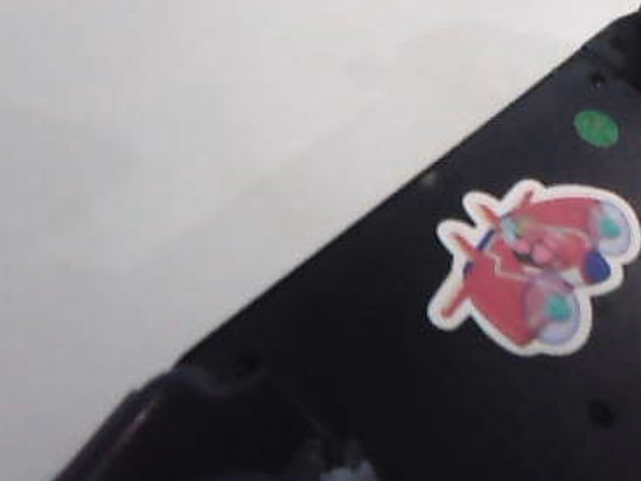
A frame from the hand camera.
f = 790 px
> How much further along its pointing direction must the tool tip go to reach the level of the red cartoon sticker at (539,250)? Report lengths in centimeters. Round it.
6 centimeters
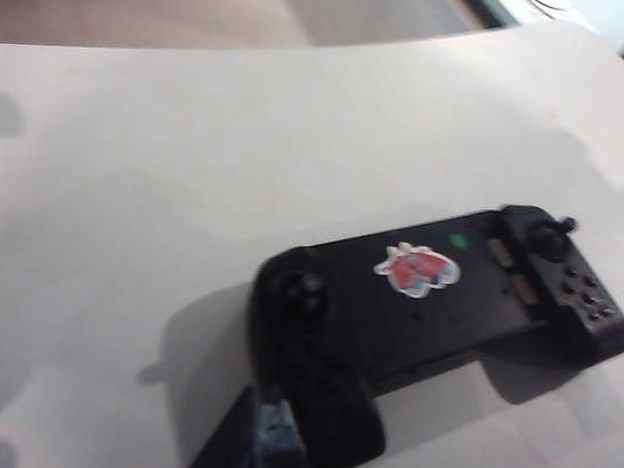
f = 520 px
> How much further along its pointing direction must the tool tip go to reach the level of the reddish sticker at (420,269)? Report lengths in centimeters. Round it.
18 centimeters
